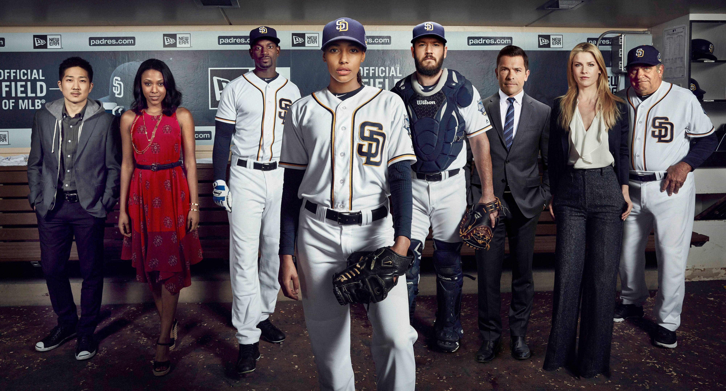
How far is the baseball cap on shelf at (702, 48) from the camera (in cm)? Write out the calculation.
Edge pixels: (691, 58), (717, 58)
Real size ≈ 24.1 cm
Apparent size = 717 - 691 = 26 px
Focal length ≈ 450 px
Depth = focal length * real size / apparent size = 450 * 24.1 / 26 = 417.1 cm
